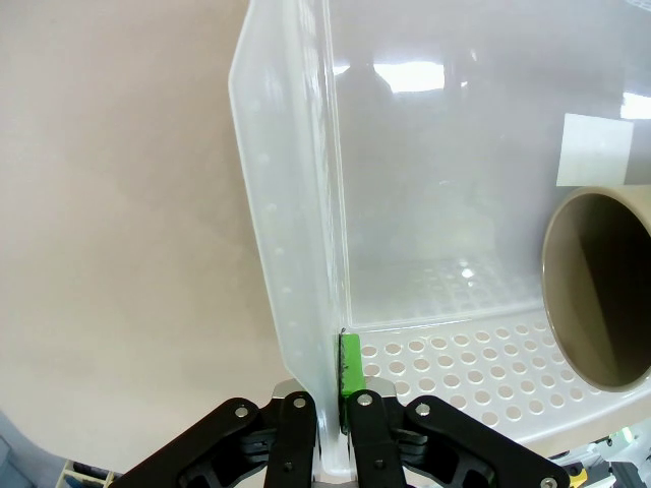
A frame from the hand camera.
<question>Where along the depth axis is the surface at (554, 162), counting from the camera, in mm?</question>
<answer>About 148 millimetres</answer>
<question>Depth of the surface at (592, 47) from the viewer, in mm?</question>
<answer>About 125 millimetres</answer>
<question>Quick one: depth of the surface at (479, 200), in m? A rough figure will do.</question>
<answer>About 0.16 metres</answer>
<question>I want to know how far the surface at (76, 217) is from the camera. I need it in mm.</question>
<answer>About 161 millimetres</answer>
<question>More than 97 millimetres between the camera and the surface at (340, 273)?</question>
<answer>Yes</answer>
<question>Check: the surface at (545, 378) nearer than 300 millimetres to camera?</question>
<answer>Yes</answer>
